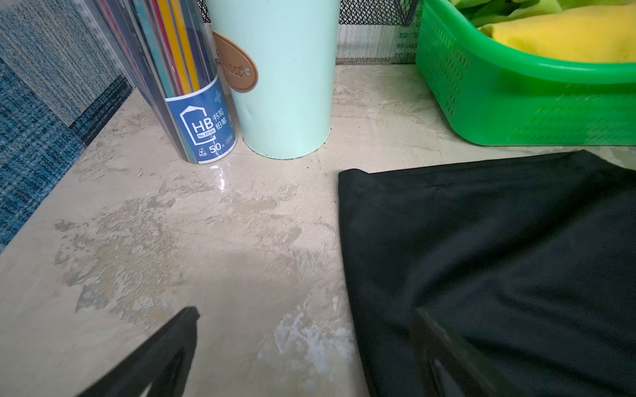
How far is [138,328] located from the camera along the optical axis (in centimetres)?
14.9

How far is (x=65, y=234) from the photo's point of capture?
19.1 cm

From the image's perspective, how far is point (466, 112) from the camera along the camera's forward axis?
0.747 feet

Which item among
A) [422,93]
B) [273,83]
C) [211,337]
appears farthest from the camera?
[422,93]

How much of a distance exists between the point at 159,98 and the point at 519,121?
0.32 metres

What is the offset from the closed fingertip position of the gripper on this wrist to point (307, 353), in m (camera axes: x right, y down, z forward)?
(-0.003, 0.044, 0.045)

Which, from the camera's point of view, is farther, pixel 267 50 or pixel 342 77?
pixel 342 77

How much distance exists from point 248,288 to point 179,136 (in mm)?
145

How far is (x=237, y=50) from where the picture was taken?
0.528 feet

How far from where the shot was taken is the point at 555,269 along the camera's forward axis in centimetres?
16.5

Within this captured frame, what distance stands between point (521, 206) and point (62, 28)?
56.5cm

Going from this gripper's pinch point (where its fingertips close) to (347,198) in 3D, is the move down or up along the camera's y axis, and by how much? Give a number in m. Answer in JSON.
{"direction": "up", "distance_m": 0.047}

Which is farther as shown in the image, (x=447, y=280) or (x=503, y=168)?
(x=503, y=168)

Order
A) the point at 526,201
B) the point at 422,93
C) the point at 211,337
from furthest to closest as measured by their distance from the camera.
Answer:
the point at 422,93, the point at 526,201, the point at 211,337

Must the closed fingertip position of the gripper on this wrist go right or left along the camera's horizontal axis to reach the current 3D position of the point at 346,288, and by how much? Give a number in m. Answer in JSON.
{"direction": "right", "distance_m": 0.025}

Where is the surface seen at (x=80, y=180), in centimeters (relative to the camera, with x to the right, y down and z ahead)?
(-23.6, -1.3, 22.6)

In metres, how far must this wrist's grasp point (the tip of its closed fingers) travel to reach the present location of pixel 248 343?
0.07

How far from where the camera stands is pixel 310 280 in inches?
6.54

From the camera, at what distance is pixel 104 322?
0.15 meters

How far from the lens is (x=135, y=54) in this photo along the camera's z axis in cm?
15.5

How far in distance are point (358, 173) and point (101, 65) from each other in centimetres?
43.1

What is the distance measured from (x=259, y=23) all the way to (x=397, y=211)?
0.17m

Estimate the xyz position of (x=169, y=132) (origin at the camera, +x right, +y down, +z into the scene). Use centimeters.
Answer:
(-13.2, -5.4, 20.6)

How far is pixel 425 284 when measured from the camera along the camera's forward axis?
0.527 ft

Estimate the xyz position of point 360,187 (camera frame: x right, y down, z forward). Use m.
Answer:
(0.045, -0.006, 0.207)

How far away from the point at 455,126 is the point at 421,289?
0.18 metres

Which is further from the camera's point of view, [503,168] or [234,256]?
[503,168]
